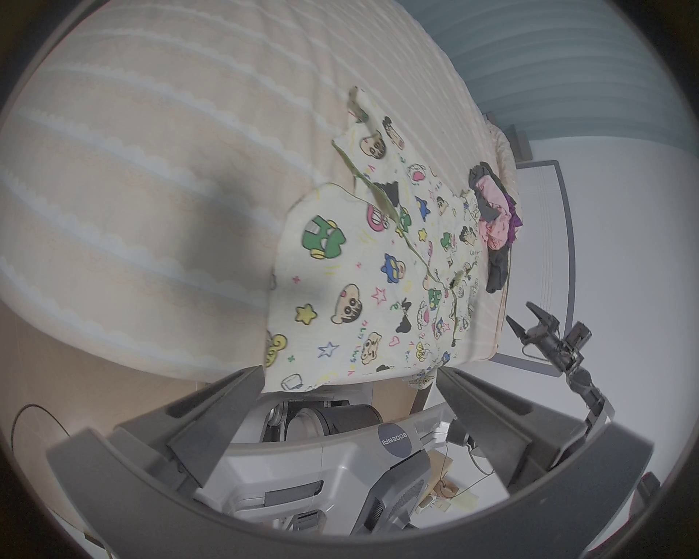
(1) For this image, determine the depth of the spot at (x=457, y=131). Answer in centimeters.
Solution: 47.2 centimeters
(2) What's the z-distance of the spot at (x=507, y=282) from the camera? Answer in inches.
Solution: 39.1 inches
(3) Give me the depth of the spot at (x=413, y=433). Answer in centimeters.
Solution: 30.2 centimeters
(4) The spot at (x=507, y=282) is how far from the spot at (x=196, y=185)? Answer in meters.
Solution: 1.446 meters
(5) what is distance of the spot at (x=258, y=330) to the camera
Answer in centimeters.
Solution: 17.2 centimeters
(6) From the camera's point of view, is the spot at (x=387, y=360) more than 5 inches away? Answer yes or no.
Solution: yes
